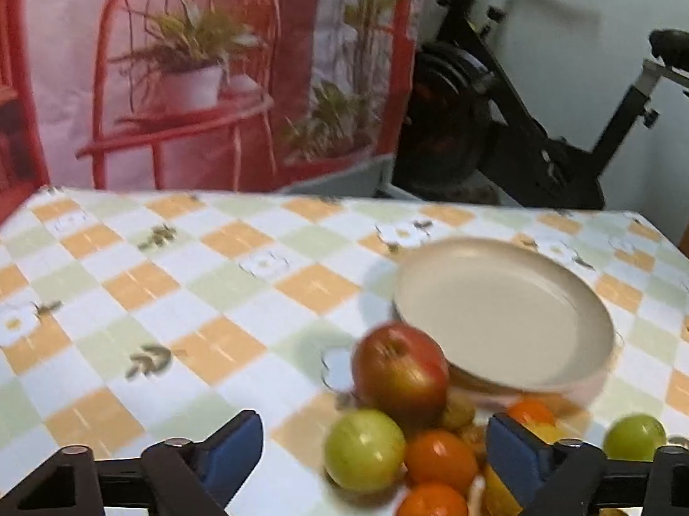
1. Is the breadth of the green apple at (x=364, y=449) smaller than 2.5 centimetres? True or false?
false
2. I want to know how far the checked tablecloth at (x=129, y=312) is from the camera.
I'd estimate 34.9 centimetres.
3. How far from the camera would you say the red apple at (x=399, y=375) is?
The red apple at (x=399, y=375) sits about 26.9 centimetres away.
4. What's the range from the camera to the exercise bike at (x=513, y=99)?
120.4 centimetres from the camera.
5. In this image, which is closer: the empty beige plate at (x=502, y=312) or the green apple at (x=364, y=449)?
It looks like the green apple is nearer.
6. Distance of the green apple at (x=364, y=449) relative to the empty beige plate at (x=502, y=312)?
Just about 21.0 centimetres.
